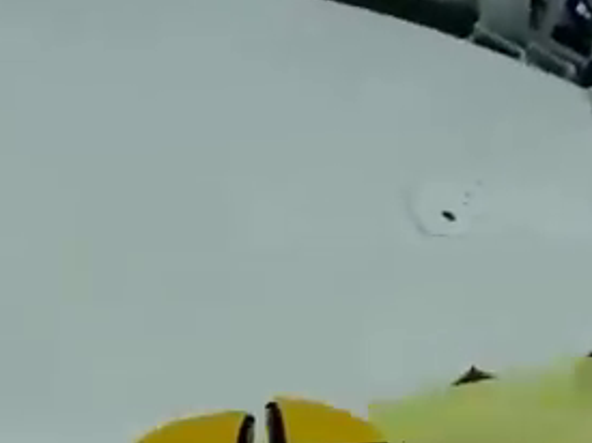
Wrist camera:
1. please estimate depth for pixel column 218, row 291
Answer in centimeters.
21.6 centimeters from the camera.
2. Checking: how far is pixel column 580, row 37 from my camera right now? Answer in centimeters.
264.4 centimeters or so.
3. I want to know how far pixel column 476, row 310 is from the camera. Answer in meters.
Estimated at 0.257 meters.
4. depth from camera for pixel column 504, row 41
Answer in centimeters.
Roughly 158.3 centimeters from the viewpoint.
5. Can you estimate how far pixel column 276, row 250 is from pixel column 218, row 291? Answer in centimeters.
That's roughly 4.5 centimeters.
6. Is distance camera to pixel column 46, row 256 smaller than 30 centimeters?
Yes.
